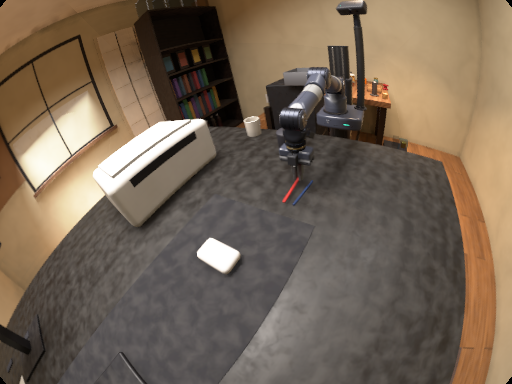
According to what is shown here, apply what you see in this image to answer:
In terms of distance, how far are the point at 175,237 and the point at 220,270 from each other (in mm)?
235

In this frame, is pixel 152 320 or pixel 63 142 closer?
pixel 152 320

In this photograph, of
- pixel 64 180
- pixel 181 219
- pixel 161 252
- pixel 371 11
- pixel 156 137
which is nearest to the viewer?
pixel 161 252

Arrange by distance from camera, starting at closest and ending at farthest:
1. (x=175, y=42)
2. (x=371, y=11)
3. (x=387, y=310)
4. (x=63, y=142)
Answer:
(x=387, y=310)
(x=371, y=11)
(x=63, y=142)
(x=175, y=42)

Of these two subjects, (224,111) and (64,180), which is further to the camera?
(224,111)

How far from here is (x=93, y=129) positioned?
1866 mm

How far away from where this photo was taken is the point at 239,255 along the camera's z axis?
48.5 cm

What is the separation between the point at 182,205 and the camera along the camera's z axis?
0.723 m

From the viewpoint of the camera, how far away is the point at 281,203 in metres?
0.630

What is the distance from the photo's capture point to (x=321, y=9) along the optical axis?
1.472 metres

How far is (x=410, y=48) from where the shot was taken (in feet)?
4.010

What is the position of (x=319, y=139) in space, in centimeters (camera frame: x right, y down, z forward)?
(32.3, -26.7, 90.4)

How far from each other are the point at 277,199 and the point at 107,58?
302.4 centimetres

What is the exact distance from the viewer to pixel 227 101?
3.017 m

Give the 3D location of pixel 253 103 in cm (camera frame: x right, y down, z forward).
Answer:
(-4.3, -153.8, 306.1)

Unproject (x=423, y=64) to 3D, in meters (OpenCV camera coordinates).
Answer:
(1.981, -1.508, 1.244)

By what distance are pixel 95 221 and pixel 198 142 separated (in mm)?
731

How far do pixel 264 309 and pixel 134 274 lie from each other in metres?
0.445

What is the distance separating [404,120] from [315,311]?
2.681 meters

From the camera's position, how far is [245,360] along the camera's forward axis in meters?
0.296

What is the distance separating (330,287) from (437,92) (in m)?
2.687

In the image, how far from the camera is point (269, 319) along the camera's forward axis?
36.3 centimetres

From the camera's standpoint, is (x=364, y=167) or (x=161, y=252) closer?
(x=161, y=252)
